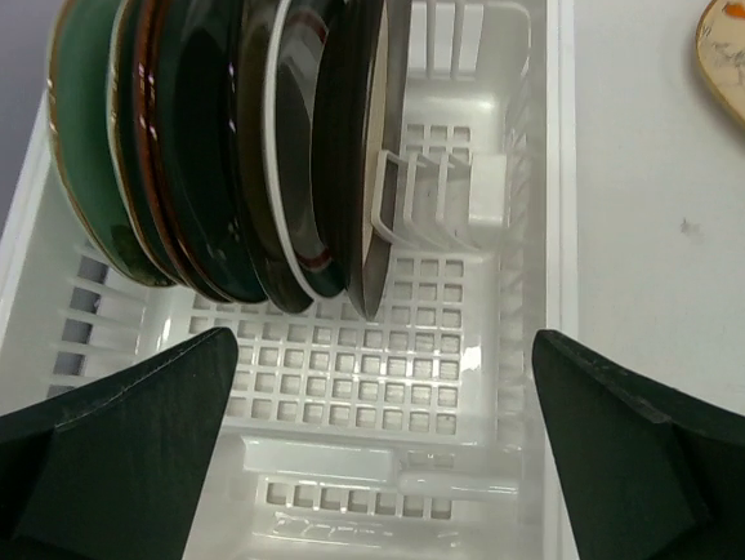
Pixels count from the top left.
Q1. Suppose the picture is rotated 270 degrees counterclockwise. Is the teal plate at (79, 47) then in the bottom or top half?
A1. top

Q2. The teal plate at (79, 47) would linger in the frame longest under a pan in which direction, right or left?
A2. left

